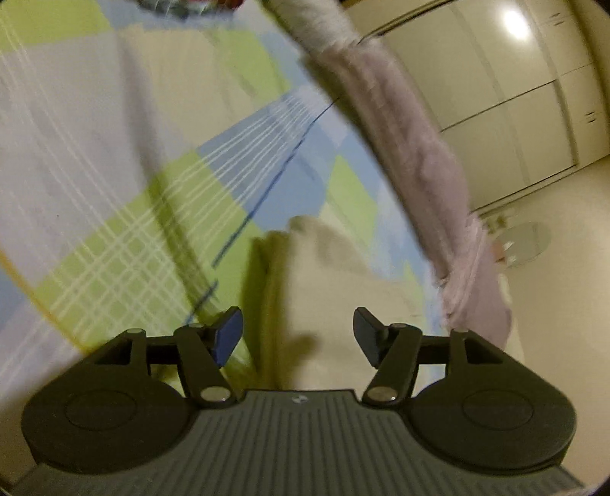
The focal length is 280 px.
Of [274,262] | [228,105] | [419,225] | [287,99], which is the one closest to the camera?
[274,262]

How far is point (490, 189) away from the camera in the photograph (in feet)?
7.321

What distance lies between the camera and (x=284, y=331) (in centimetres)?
17.9

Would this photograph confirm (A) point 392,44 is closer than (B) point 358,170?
No

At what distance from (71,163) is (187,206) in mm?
90

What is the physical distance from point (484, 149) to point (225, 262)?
8.640 feet

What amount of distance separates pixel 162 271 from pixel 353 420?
0.469 feet

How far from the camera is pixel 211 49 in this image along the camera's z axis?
11.66 inches

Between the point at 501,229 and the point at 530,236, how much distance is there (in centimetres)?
31.7

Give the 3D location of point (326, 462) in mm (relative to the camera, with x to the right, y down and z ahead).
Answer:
(5, 39, 41)

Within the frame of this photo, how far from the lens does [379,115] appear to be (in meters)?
0.635

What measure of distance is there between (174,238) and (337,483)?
6.64 inches

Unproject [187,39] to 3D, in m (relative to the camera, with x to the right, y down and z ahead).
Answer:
(-0.139, -0.254, 0.256)

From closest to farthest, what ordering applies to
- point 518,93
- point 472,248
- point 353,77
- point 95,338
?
point 95,338 → point 353,77 → point 472,248 → point 518,93

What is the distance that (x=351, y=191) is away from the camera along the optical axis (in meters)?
0.533

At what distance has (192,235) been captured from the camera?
0.186 meters

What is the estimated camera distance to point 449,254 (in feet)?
2.778

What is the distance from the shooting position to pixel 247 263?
225mm

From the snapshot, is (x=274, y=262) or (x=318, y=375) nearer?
(x=318, y=375)

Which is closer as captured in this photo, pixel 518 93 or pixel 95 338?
pixel 95 338

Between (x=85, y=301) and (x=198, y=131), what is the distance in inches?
7.02

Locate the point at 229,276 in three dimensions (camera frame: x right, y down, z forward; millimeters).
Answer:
(-52, 21, 203)

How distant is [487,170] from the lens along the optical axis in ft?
6.981
